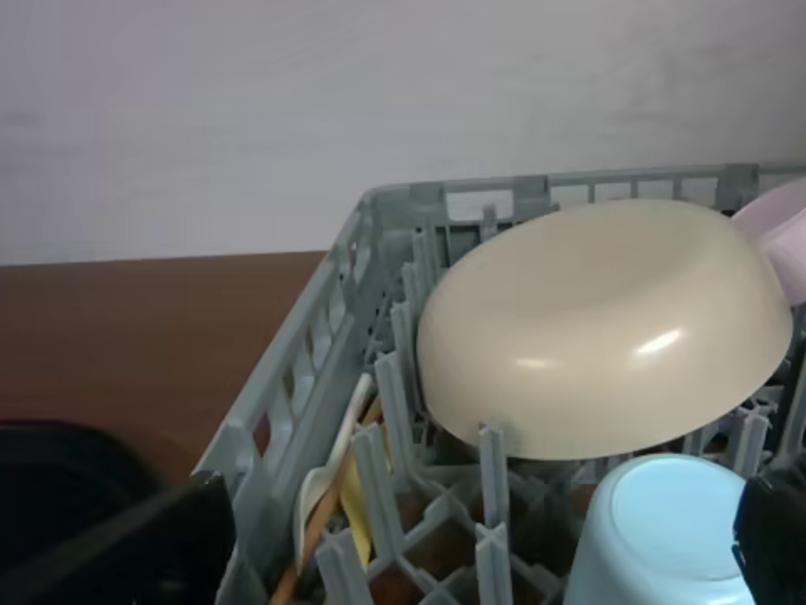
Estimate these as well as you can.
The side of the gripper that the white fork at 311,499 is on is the left.
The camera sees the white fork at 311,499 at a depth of 27.5 centimeters.
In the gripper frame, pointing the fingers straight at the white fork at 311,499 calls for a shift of 8.9 centimeters to the left and 13.5 centimeters down.
